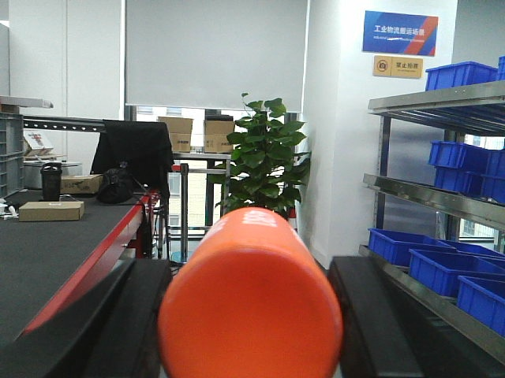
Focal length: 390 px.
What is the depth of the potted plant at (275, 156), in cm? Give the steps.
Physical span ≈ 58.5 cm
Edges: (232, 151), (309, 160)
Span in pixels = sqrt((309 - 232)^2 + (160 - 151)^2) = 78 px
Depth = focal length * physical span / span in pixels = 390 * 58.5 / 78 = 292.5 cm
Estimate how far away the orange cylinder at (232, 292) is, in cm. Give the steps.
Physical span ≈ 4.2 cm
Edges: (166, 292), (333, 292)
Span in pixels = 333 - 166 = 167 px
Depth = focal length * physical span / span in pixels = 390 * 4.2 / 167 = 9.8 cm
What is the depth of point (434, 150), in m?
2.315
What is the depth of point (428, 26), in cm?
242.1
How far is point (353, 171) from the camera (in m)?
2.477
